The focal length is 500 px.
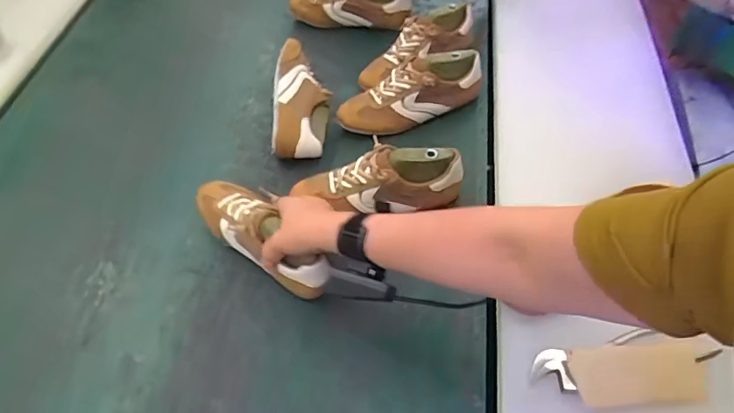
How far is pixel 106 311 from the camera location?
0.644 metres

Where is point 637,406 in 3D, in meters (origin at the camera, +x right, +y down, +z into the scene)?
(0.257, 0.191, 0.482)

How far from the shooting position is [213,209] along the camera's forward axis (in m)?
0.683

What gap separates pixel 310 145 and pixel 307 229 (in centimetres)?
23.3

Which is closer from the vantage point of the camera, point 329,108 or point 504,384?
point 504,384

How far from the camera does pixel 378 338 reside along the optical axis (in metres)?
0.613

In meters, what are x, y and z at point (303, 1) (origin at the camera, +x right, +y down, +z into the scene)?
(-0.125, -0.399, 0.986)

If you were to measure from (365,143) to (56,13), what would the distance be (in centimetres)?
70.1

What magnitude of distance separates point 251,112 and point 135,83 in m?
0.316

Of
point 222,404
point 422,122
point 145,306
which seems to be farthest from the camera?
point 422,122

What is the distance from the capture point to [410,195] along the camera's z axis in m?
0.685

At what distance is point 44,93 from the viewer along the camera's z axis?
0.992 m

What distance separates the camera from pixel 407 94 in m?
0.786

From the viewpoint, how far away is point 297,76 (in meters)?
0.811

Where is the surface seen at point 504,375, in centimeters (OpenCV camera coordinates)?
(14.2, 17.7, 52.4)

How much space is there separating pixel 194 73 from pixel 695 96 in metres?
0.908

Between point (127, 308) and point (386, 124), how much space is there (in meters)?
0.463

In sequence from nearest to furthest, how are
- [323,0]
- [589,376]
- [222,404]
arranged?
[589,376], [222,404], [323,0]

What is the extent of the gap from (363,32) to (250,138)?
13.92 inches

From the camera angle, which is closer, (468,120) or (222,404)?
(222,404)

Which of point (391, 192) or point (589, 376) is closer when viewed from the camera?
point (589, 376)

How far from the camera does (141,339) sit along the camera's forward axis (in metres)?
0.625

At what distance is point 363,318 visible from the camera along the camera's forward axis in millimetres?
624
